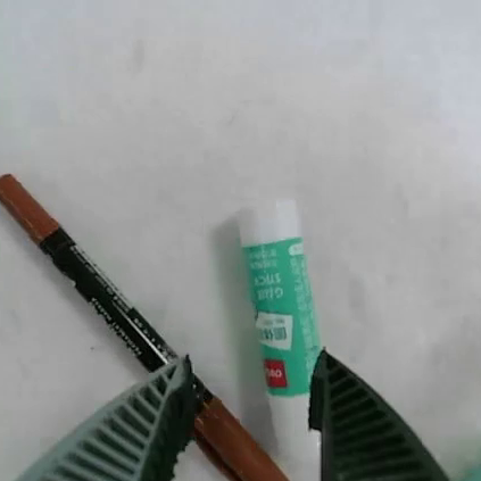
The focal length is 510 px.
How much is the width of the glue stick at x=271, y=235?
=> About 2.0 cm
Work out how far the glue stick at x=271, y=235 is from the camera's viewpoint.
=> About 17.0 cm
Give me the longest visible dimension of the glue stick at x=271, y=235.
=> About 9.5 cm
